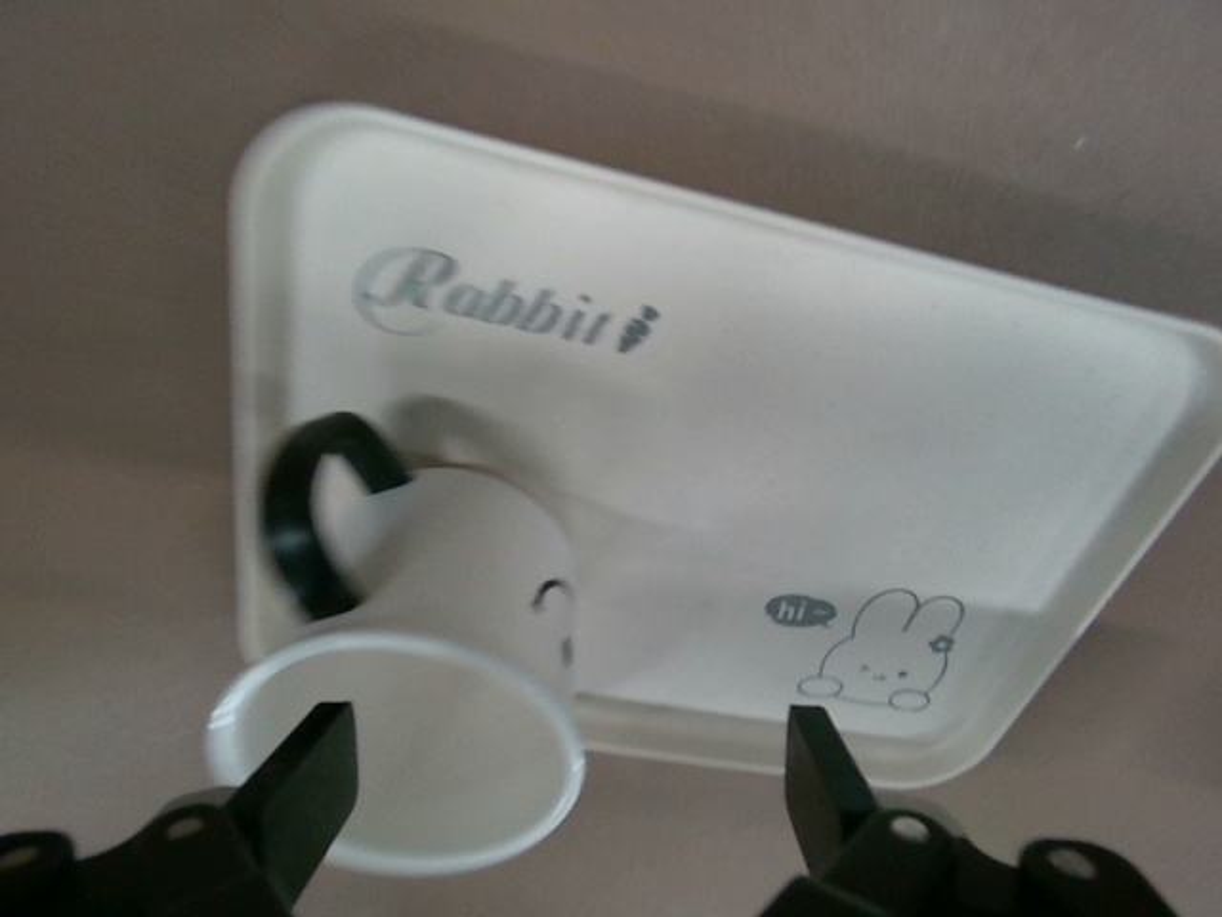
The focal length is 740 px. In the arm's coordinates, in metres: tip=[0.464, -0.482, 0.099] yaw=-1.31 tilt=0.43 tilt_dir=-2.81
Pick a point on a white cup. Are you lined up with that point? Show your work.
White cup: at (468, 574)
Spot straight below the gripper: (576, 498)
Offset right in the image ≈ -0.027 m
Offset up in the image ≈ 0.012 m, after correcting for the viewing angle (in raw pixels, the point is below the landing spot)
Image right, in the arm's axes = (cos(yaw), sin(yaw)) = (cos(-1.31), sin(-1.31)) = (0.258, -0.966)
Image up, in the arm's axes = (-sin(yaw), cos(yaw)) = (0.966, 0.258)
Move = offset right × image right + offset up × image up = -0.027 × (0.258, -0.966) + 0.012 × (0.966, 0.258) = (0.005, 0.029) m
Target = tip + move = (0.464, -0.482) + (0.005, 0.029) = (0.469, -0.453) m
Length of the move = √(0.005² + 0.029²) = 0.029 m
Lined up (within 0.02 m)? 0.029 ≥ 0.02, so no
